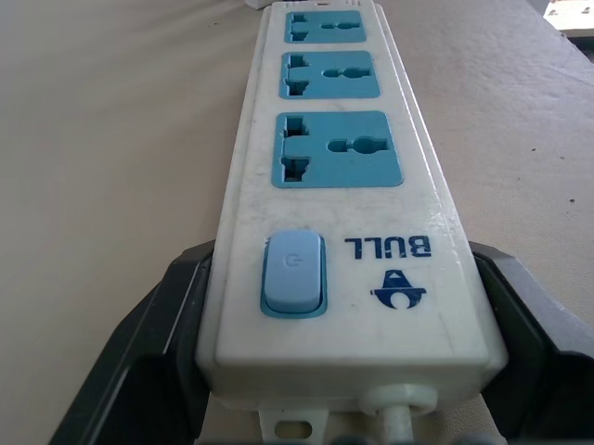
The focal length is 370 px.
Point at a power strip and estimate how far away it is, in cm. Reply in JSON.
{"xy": [347, 305], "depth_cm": 6.8}
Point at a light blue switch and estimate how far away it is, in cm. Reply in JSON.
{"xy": [293, 260], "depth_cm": 7.1}
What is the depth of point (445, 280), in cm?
7.1
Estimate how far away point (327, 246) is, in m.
0.077
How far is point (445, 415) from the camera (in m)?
0.085
